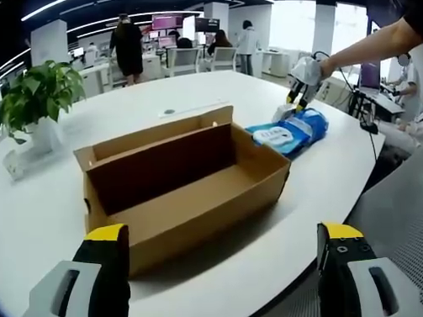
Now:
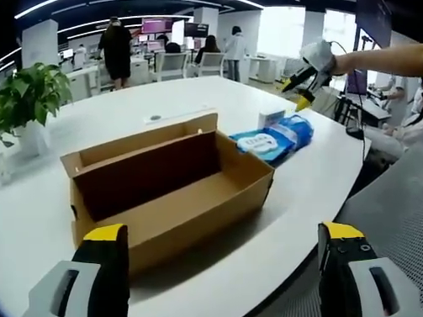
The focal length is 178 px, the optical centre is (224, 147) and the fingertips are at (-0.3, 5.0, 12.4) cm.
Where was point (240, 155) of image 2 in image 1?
[256, 147]
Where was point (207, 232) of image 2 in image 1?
[222, 225]
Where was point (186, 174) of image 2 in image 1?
[201, 166]
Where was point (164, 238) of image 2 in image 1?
[178, 230]
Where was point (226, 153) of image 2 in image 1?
[242, 145]
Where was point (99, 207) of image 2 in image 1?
[113, 200]
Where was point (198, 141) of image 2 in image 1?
[213, 134]
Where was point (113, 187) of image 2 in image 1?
[127, 181]
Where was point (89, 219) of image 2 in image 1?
[102, 213]
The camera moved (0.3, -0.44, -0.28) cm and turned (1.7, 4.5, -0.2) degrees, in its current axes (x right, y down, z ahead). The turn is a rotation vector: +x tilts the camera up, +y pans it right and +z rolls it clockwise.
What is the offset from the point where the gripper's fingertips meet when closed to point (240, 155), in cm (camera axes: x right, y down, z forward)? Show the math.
Match in image 1: (256, 147)
Lens distortion: small
Corrected for the turn = (256, 147) rotated by (-1.7, -4.5, 0.2) degrees = (242, 152)
Parallax in y = 152 - 155 = -3 px, too small to triangulate
Depth by eye ~ 31.6 cm
Right of the camera = (x - centre x) * depth / focal length = (240 - 224) * 31.6 / 178 = 2.8 cm
Down from the camera = (y - centre y) * depth / focal length = (155 - 147) * 31.6 / 178 = 1.4 cm
From the fingertips = (right, down, depth) - fingertips = (2.8, 1.4, 31.6) - (-0.3, 5.0, 12.4) = (3.1, -3.6, 19.2) cm
Between the fingers? no
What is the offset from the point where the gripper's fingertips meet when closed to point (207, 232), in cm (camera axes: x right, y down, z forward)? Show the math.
Match in image 1: (222, 225)
Lens distortion: small
Corrected for the turn = (222, 225) rotated by (-1.7, -4.5, 0.2) degrees = (208, 232)
Parallax in x = 208 - 207 = 1 px, too small to triangulate
Depth by eye ~ 21.8 cm
Right of the camera ~ -2.3 cm
Down from the camera ~ 11.3 cm
From the fingertips = (right, down, depth) - fingertips = (-2.3, 11.3, 21.8) - (-0.3, 5.0, 12.4) = (-2.0, 6.3, 9.4) cm
Between the fingers? no
